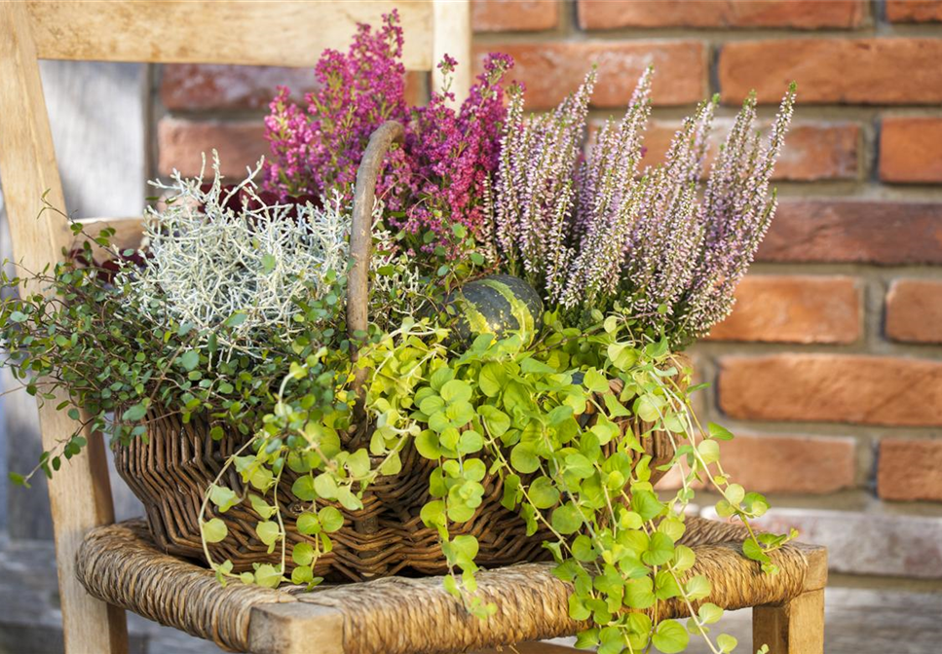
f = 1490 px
spatial distance the basket handle near (x=364, y=243) to the wicker basket near (x=384, y=501) (centimetres): 16.3
estimated 3D distance, the light purple heather flower near (x=634, y=210) to the striped gourd near (x=497, y=308) (centimetres): 11.7
d(the spot at (x=898, y=99), the white wiry foliage near (x=237, y=262)) (centimetres): 61.9
